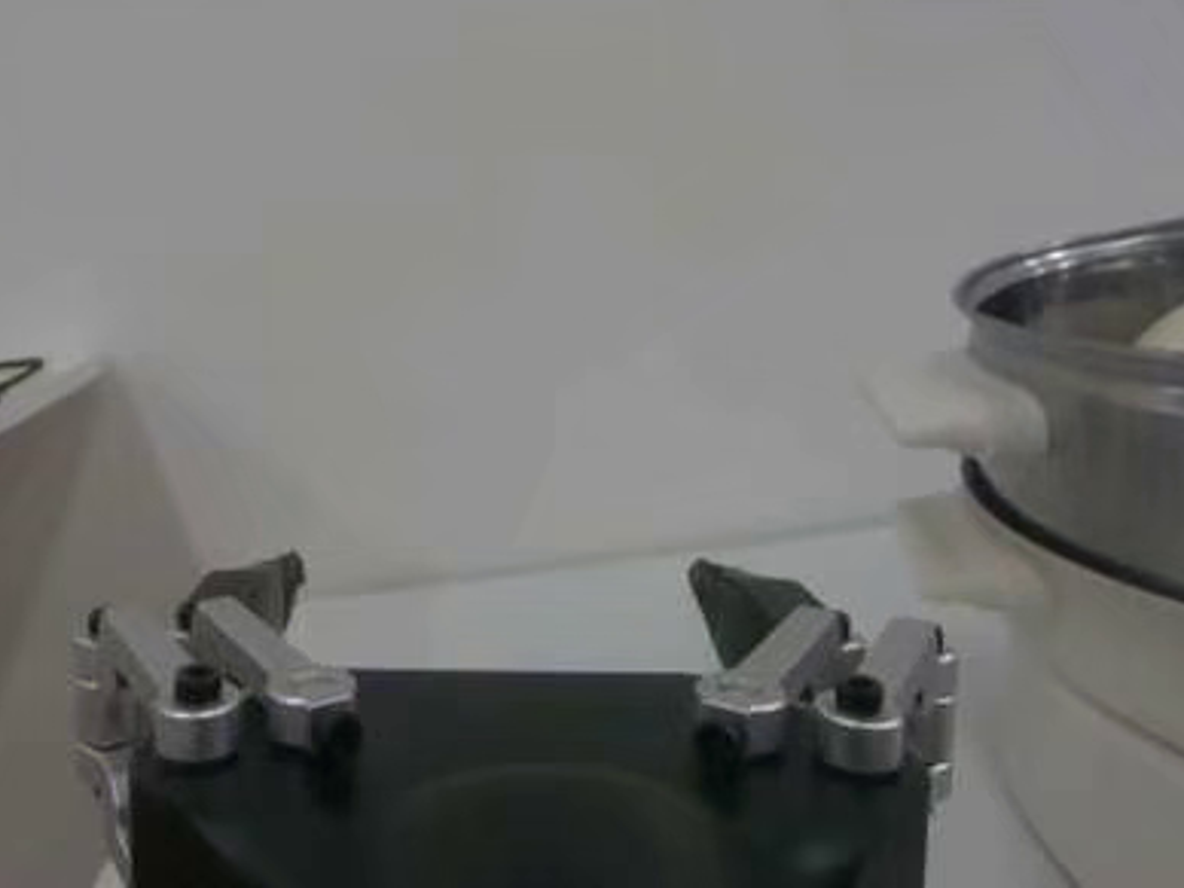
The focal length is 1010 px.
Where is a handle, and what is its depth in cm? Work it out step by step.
Position in the image: (950, 407)
Endpoints: (874, 404), (1039, 404)
Size in the image = 1039 - 874 = 165 px
Real size ~ 5.4 cm
Depth = focal length * real size / size in the image = 1010 * 5.4 / 165 = 33.1 cm
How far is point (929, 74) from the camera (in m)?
0.65
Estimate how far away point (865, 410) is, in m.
0.69
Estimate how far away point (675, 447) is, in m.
0.71
